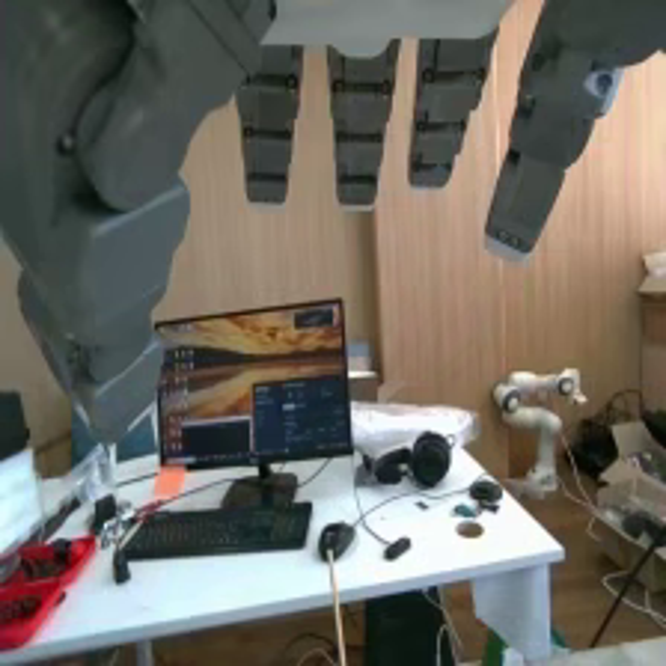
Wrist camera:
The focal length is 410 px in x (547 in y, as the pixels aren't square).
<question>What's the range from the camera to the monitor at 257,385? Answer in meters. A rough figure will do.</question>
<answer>approximately 1.14 metres</answer>
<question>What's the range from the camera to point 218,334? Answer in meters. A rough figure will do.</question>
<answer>approximately 1.15 metres</answer>
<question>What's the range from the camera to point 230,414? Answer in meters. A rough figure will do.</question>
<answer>approximately 1.14 metres</answer>
